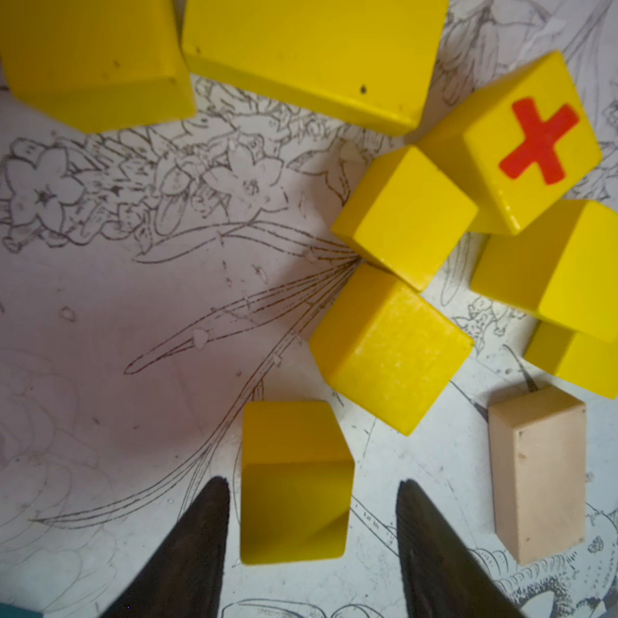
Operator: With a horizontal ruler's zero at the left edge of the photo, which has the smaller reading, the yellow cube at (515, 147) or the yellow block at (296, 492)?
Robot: the yellow block
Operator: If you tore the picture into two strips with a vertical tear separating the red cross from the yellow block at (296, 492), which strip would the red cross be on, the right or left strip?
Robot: right
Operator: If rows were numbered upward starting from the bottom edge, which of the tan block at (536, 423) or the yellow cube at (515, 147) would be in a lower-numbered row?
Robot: the tan block
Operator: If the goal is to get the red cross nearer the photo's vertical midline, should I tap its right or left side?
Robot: right
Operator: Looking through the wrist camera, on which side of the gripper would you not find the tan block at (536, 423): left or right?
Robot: left
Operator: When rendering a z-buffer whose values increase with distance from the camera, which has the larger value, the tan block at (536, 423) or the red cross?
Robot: the tan block
